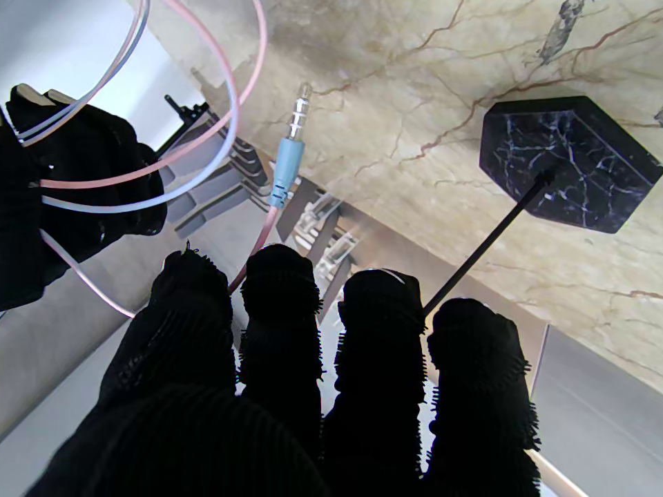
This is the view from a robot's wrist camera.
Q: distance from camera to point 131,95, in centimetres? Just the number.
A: 121.5
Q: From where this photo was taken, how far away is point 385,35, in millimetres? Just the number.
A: 261
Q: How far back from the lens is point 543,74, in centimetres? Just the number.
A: 20.5
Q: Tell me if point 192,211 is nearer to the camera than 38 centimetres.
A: Nope.
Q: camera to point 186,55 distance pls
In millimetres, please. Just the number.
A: 644
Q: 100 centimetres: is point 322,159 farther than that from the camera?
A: Nope.
